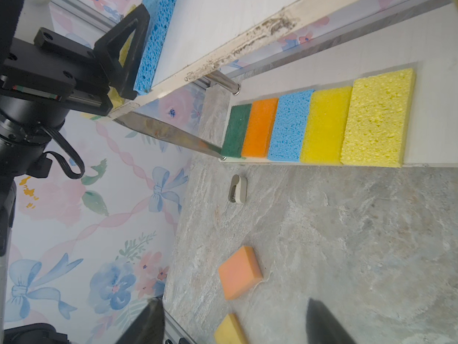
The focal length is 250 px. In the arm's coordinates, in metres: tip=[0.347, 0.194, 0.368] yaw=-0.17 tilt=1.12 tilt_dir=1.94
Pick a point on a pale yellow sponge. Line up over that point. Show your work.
Pale yellow sponge: at (381, 95)
Going straight down, the gripper lands at: (431, 295)
Offset right in the image ≈ 0.024 m (measured parallel to the ground, though from here the point appears left of the landing spot)
Offset up in the image ≈ 0.234 m
Image right, in the arm's axes = (cos(yaw), sin(yaw)) = (cos(-0.17), sin(-0.17)) = (0.986, -0.169)
Image up, in the arm's axes = (-sin(yaw), cos(yaw)) = (0.169, 0.986)
Move = offset right × image right + offset up × image up = 0.024 × (0.986, -0.169) + 0.234 × (0.169, 0.986) = (0.063, 0.227) m
Target = tip + move = (0.347, 0.194) + (0.063, 0.227) = (0.410, 0.421) m
Distance to move = √(0.063² + 0.227²) = 0.236 m
Lined up before the move (within 0.02 m)? 0.236 ≥ 0.02, so no
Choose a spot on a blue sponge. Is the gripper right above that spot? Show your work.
Blue sponge: at (293, 104)
Going straight down, the gripper lands at: (431, 295)
Offset right in the image ≈ -0.112 m
Offset up in the image ≈ 0.300 m
Image right, in the arm's axes = (cos(yaw), sin(yaw)) = (cos(-0.17), sin(-0.17)) = (0.986, -0.169)
Image up, in the arm's axes = (-sin(yaw), cos(yaw)) = (0.169, 0.986)
Move = offset right × image right + offset up × image up = -0.112 × (0.986, -0.169) + 0.300 × (0.169, 0.986) = (-0.060, 0.315) m
Target = tip + move = (0.347, 0.194) + (-0.060, 0.315) = (0.287, 0.509) m
Distance to move = √((-0.060)² + 0.315²) = 0.321 m
Lined up (within 0.02 m)? 0.321 ≥ 0.02, so no
